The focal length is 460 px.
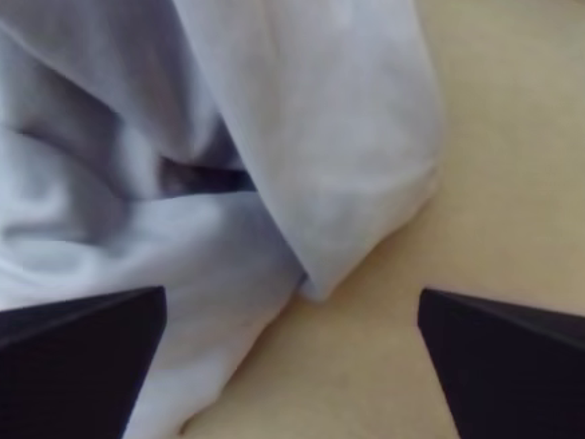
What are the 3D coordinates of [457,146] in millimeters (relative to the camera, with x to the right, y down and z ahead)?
(92, -40, 244)

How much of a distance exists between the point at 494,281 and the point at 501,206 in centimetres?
4.3

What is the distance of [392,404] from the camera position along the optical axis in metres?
0.18

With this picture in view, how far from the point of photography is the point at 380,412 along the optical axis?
0.587ft

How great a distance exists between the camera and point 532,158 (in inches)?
9.25

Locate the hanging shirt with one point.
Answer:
(189, 109)

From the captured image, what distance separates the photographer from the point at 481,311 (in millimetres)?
84

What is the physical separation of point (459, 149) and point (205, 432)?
0.19m

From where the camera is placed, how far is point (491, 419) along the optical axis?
0.256ft

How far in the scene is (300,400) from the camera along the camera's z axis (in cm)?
18.5

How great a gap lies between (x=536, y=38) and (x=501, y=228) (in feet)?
0.57

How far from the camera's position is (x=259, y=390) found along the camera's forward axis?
0.619 feet

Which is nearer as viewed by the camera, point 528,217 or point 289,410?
point 289,410

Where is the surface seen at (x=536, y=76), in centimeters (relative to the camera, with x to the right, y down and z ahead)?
(16.4, -9.2, 26.8)

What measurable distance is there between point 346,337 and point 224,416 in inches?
2.48

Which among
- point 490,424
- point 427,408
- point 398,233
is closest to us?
point 490,424

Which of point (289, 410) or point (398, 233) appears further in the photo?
point (398, 233)

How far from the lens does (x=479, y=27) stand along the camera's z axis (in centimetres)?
29.6
